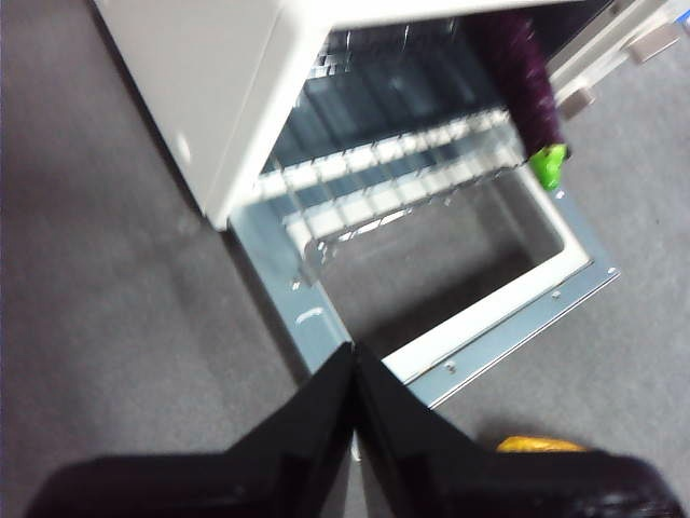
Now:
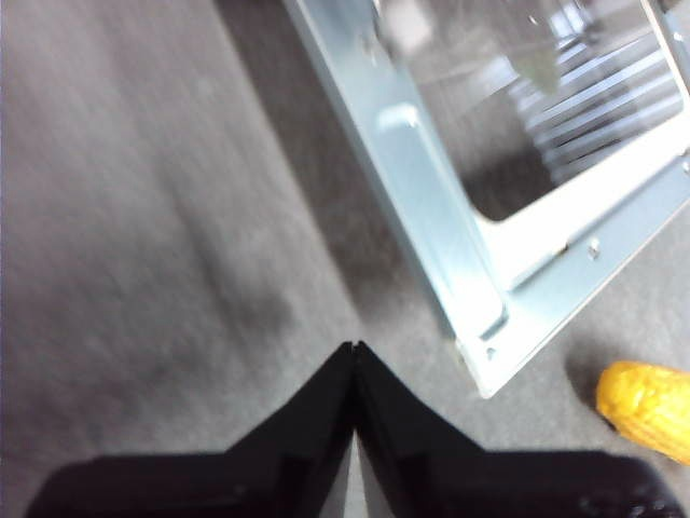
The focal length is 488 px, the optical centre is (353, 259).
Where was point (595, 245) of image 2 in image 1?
[452, 364]
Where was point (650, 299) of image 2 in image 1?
[566, 385]
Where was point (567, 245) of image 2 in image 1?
[432, 366]
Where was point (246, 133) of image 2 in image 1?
[245, 318]
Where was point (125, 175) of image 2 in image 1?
[184, 351]
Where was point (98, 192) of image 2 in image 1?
[172, 362]
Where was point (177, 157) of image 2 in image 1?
[209, 338]
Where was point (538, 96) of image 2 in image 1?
[454, 250]
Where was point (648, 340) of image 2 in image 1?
[562, 418]
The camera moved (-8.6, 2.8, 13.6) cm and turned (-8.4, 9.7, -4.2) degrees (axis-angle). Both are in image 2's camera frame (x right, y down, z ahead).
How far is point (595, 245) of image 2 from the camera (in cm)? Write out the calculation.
In image 1: (452, 364)
Lens distortion: small
Corrected for the turn = (452, 364) rotated by (8.4, -9.7, 4.2) degrees = (362, 293)
Shift in x = 362 - 595 = -233 px
Pixels from centre = 362 - 353 = 9 px
Depth = (focal length * move right - pixels from centre * move ahead) / shift = (488 * (-8.6) - 9 * 13.6) / (-233) = (-4196.8 - 122.4) / (-233) = -4319.2 / (-233) = 18.5 cm
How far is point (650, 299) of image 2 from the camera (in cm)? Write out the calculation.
In image 1: (566, 385)
Lens distortion: small
Corrected for the turn = (566, 385) rotated by (8.4, -9.7, 4.2) degrees = (463, 317)
Shift in x = 463 - 650 = -187 px
Pixels from centre = 463 - 353 = 110 px
Depth = (focal length * move right - pixels from centre * move ahead) / shift = (488 * (-8.6) - 110 * 13.6) / (-187) = (-4196.8 - 1496) / (-187) = -5692.8 / (-187) = 30.4 cm
